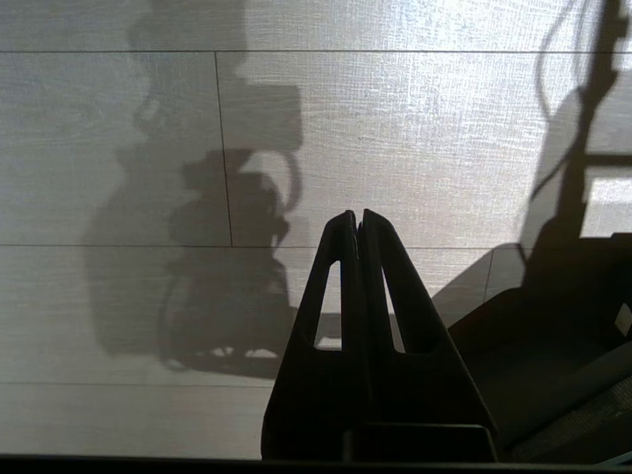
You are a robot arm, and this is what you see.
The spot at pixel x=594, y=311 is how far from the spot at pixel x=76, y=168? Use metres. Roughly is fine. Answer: It's about 0.58 meters.
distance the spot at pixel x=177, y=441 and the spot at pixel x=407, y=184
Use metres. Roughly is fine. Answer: About 0.47 meters, straight-line.
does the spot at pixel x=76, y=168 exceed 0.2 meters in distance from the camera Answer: yes
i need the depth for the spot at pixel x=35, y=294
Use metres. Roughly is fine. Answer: The depth is 0.50 meters.
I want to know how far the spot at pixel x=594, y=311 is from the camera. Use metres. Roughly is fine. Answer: The camera is 0.47 meters from the spot at pixel x=594, y=311.
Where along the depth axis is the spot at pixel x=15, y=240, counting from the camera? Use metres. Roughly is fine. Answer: 0.47 meters or so.
